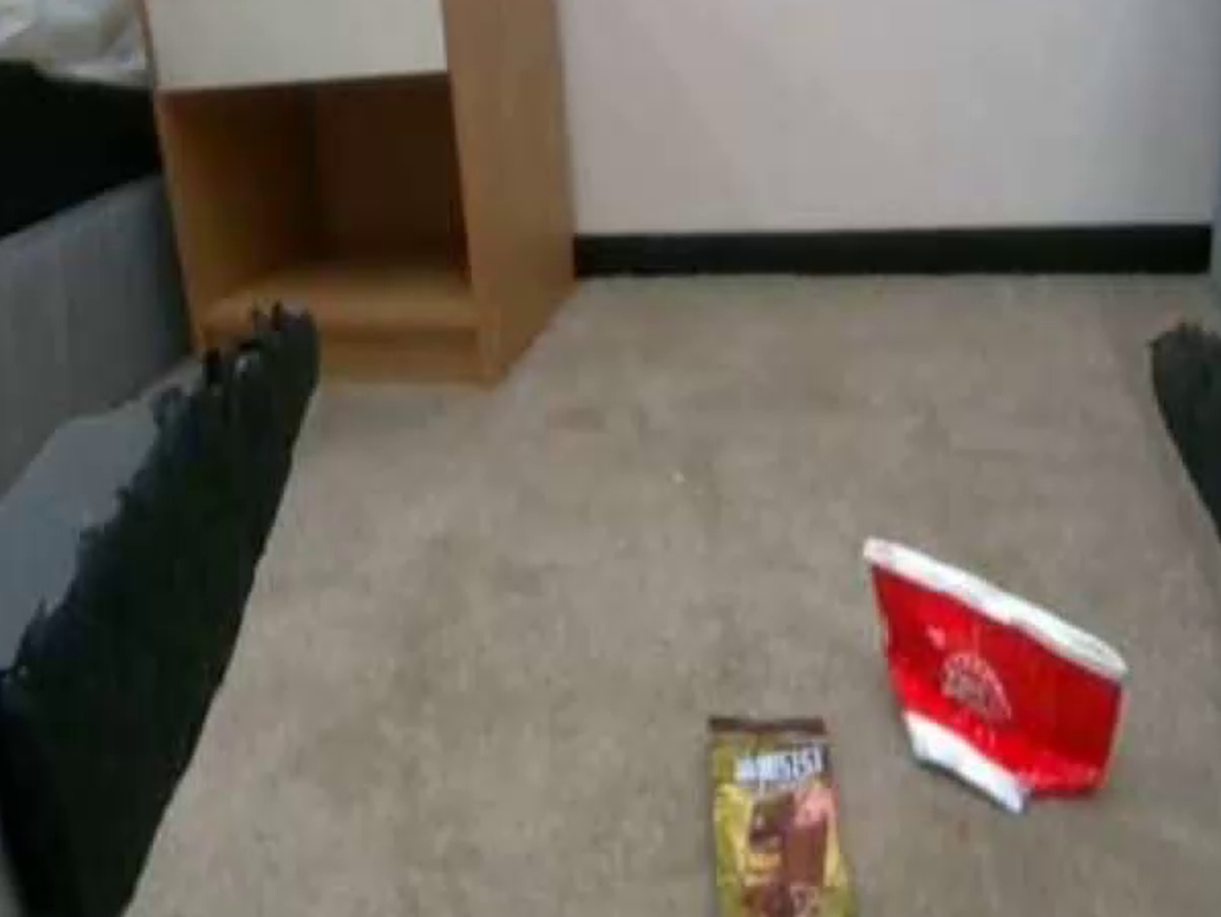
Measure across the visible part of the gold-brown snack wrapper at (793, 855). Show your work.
True size: about 7.8 cm
Edge pixels: (710, 859), (845, 853)
Size in pixels = sqrt((845 - 710)^2 + (859 - 853)^2) = 135 px
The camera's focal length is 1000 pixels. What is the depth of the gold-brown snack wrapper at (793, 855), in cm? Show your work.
Depth = focal length * true size / size in pixels = 1000 * 7.8 / 135 = 57.8 cm
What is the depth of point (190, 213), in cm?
119.9
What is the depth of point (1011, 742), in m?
0.61
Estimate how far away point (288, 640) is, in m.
0.80
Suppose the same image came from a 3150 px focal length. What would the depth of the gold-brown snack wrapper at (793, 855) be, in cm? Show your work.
Depth = focal length * true size / size in pixels = 3150 * 7.8 / 135 = 182.0 cm
